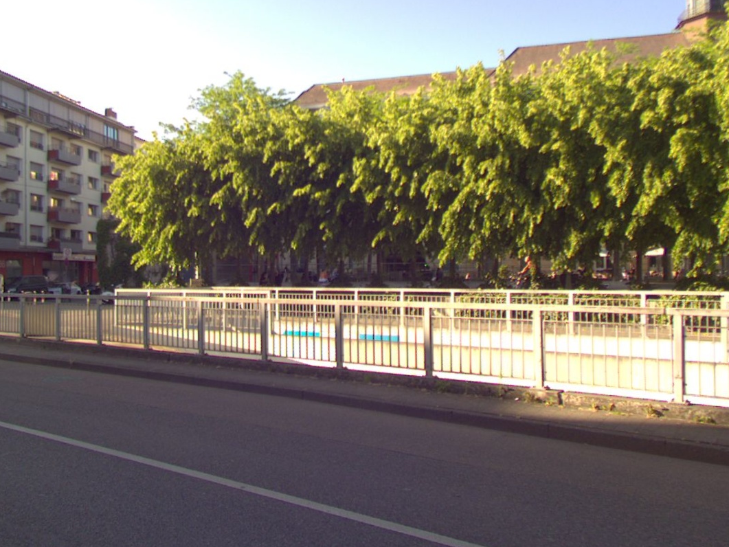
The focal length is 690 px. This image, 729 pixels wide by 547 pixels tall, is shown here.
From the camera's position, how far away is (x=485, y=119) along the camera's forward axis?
67.1ft

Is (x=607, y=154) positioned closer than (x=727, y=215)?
No

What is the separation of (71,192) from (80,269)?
28.0 ft

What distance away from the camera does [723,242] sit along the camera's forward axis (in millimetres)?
17615

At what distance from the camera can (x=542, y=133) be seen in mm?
19885

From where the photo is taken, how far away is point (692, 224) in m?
17.9

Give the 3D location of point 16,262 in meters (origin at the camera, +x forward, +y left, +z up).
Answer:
(55.49, 30.04, 0.91)

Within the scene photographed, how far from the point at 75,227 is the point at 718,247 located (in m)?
60.1

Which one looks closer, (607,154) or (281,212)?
(607,154)

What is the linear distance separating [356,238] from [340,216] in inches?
47.0

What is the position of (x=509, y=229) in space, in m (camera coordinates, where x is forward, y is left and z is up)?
(20.31, -4.00, 1.22)

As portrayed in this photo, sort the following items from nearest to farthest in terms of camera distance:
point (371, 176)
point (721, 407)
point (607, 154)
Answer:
point (721, 407), point (607, 154), point (371, 176)

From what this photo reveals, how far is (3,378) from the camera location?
9997 millimetres

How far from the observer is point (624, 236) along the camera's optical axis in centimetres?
1874

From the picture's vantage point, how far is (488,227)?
768 inches

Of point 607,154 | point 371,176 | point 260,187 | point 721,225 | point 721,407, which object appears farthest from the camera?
point 260,187

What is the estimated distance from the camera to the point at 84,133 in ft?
218

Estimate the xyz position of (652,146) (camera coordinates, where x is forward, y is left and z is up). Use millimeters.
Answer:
(18552, -7085, 3117)

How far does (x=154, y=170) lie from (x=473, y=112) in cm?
1118

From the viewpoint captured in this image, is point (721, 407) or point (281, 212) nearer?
point (721, 407)

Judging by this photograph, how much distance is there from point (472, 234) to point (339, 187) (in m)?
4.77

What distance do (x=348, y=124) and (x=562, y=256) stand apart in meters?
8.54

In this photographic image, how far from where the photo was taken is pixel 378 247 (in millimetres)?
23576
